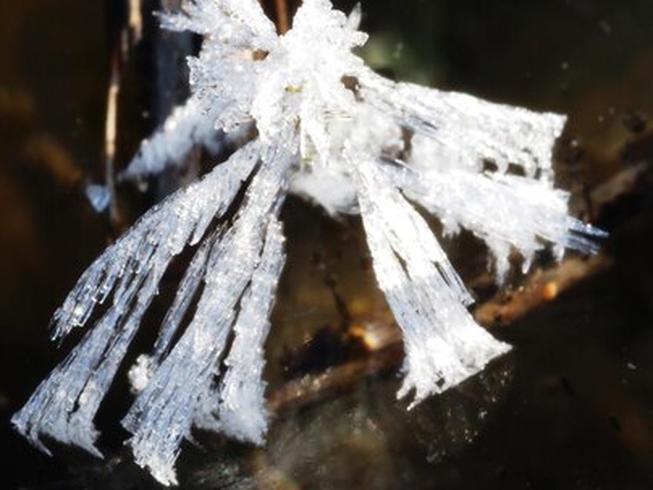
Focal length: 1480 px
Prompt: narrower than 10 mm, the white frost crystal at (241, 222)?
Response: No

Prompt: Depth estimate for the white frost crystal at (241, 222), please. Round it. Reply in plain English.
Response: The range from the camera to the white frost crystal at (241, 222) is 3 in.

